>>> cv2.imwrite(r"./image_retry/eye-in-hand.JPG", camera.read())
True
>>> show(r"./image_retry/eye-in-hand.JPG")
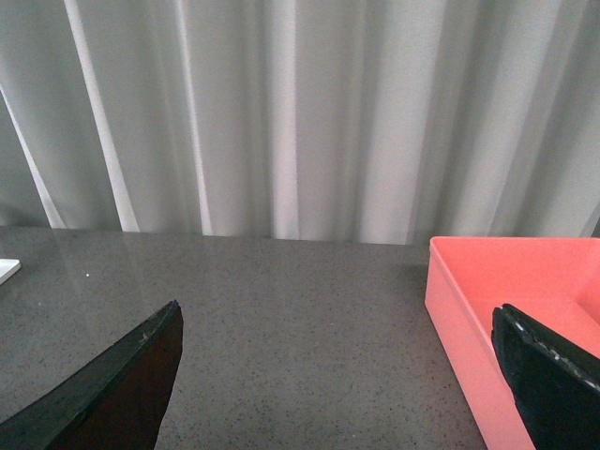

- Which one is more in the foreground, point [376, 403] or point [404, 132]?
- Point [376, 403].
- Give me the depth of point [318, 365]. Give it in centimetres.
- 44.4 cm.
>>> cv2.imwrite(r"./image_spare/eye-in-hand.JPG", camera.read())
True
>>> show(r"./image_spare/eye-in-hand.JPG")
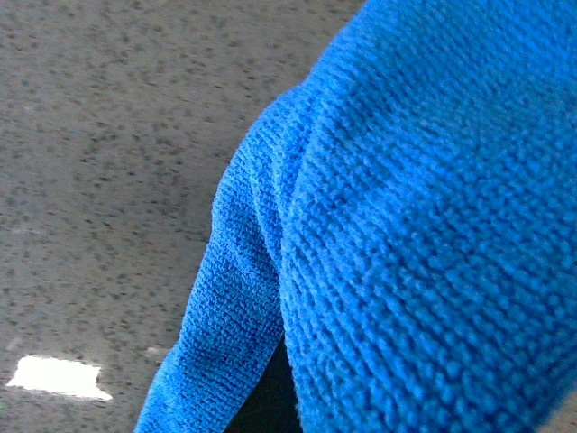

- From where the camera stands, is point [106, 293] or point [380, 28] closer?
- Point [380, 28].
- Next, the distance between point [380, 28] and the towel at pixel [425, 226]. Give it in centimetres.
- 5.0 cm.
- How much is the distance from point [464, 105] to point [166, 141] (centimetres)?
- 11.0 cm.
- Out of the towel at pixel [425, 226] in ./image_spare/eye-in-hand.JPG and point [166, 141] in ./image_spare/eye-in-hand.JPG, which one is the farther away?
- Point [166, 141] in ./image_spare/eye-in-hand.JPG.
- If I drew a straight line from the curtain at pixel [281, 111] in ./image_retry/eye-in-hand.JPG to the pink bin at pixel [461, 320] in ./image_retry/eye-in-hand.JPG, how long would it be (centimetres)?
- 40.0 cm.
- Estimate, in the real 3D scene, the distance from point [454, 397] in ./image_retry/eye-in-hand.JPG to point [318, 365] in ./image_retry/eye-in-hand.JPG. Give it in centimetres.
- 15.3 cm.
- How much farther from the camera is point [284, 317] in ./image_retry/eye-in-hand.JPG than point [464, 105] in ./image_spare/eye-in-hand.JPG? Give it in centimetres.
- 44.2 cm.
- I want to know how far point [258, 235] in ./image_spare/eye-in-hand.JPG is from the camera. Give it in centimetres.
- 9.3 cm.
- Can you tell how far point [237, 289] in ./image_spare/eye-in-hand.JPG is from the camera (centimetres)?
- 10.0 cm.
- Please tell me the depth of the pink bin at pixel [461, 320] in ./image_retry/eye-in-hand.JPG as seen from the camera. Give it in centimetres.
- 40.3 cm.
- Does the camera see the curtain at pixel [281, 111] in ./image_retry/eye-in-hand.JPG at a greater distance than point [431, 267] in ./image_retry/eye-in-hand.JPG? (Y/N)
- Y.
